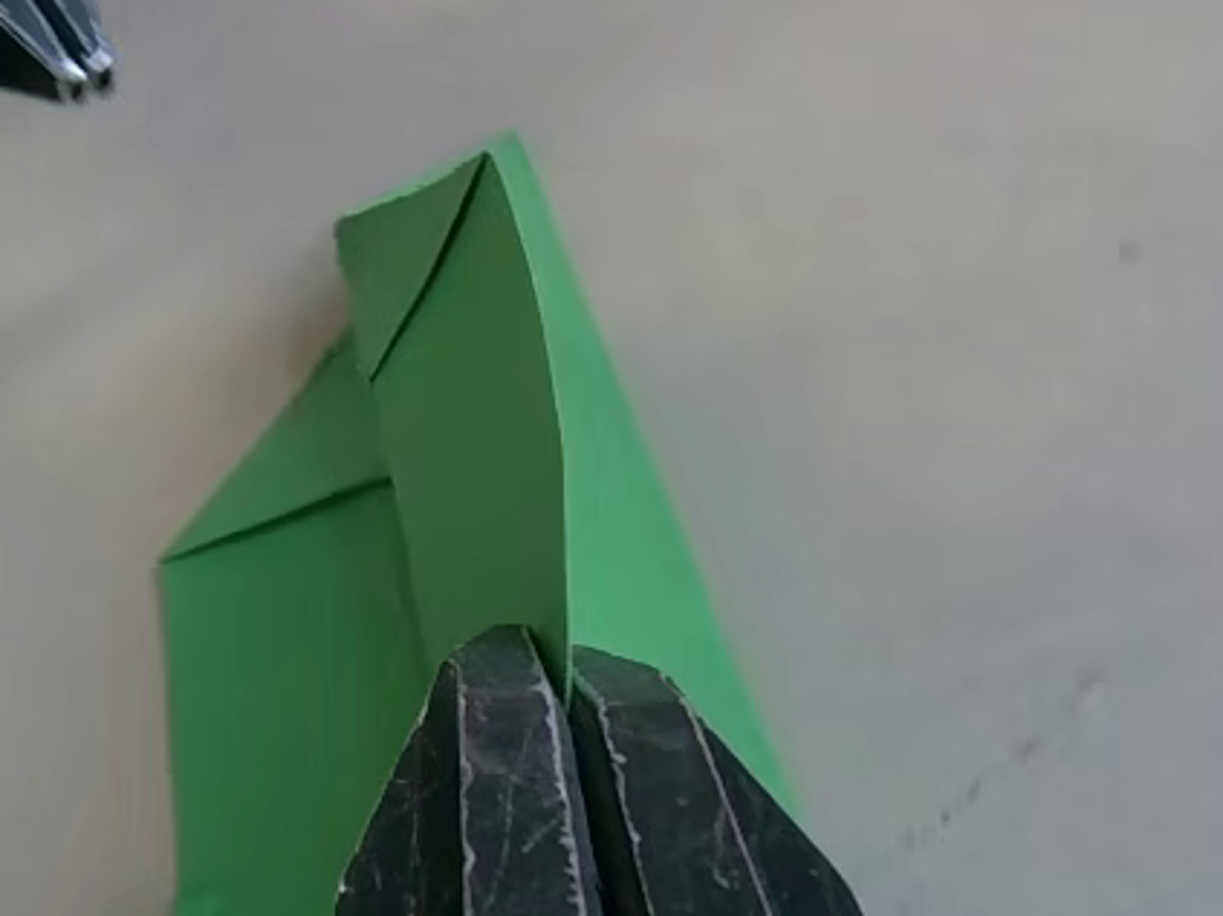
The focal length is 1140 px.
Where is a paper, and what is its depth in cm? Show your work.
Position in the image: (377, 486)
Edges: (171, 689), (661, 488)
Apparent size = sqrt((661 - 171)**2 + (689 - 488)**2) = 530 px
Physical size ~ 6.9 cm
Distance = focal length * physical size / apparent size = 1140 * 6.9 / 530 = 14.8 cm
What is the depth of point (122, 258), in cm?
20.3
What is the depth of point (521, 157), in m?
0.181
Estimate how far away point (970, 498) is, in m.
0.130
